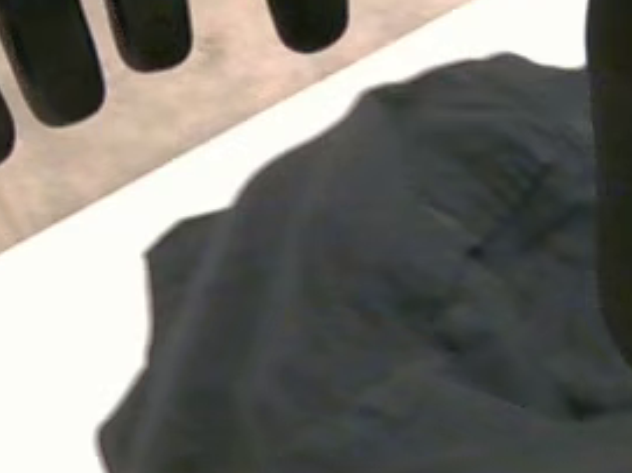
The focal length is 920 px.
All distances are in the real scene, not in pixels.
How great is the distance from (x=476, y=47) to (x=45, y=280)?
16.48 inches

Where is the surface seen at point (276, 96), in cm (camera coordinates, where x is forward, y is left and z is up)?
(84.0, 3.7, 12.7)

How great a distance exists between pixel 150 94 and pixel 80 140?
0.238 ft

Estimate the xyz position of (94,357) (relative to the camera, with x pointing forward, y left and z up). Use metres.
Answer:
(0.488, 0.120, -0.066)

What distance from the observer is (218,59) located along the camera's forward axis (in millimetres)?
799

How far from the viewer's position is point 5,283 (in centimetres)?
64.4

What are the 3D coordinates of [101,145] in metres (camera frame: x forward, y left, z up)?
(0.749, 0.176, 0.074)

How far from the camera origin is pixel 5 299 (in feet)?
2.014

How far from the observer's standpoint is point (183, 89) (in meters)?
0.784

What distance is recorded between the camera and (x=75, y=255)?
647 millimetres

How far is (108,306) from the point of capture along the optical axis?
21.45 inches

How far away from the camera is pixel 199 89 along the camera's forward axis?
793mm

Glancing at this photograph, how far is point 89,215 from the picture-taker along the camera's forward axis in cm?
72.3

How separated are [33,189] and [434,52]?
0.370 meters

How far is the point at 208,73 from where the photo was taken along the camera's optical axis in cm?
79.6
